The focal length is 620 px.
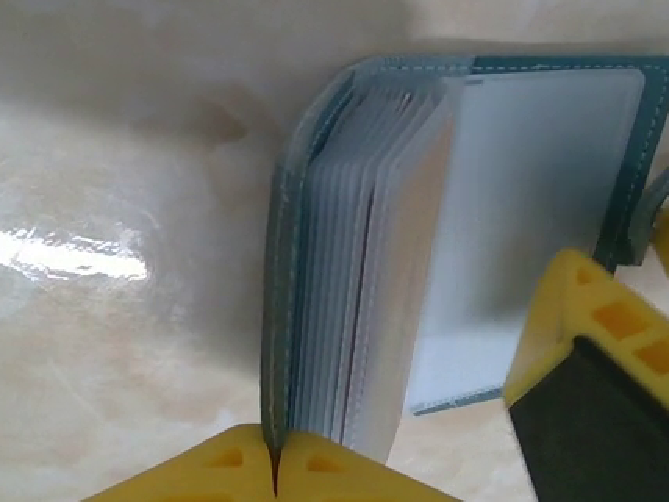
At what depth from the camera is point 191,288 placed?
0.146 m

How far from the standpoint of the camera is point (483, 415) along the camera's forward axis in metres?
0.216

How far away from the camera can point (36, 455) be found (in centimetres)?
15.3

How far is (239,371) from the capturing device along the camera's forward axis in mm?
165

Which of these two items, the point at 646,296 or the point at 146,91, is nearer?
the point at 146,91

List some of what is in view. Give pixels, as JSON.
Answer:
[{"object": "clear sleeves", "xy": [368, 265]}]

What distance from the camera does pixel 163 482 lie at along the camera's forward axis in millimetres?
73

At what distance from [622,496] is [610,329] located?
36mm

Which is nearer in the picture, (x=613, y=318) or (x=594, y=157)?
(x=613, y=318)

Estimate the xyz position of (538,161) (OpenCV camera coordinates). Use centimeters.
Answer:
(5.3, -2.3, 16.5)

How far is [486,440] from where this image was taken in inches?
8.86

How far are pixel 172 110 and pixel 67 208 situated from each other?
0.030 m

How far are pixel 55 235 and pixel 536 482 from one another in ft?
0.418

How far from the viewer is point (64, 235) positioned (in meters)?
0.127

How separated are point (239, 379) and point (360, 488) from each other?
9.8 centimetres

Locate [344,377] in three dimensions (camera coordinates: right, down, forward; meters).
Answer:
(0.001, 0.021, 0.102)

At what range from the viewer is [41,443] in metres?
0.152

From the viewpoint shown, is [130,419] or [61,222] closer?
[61,222]
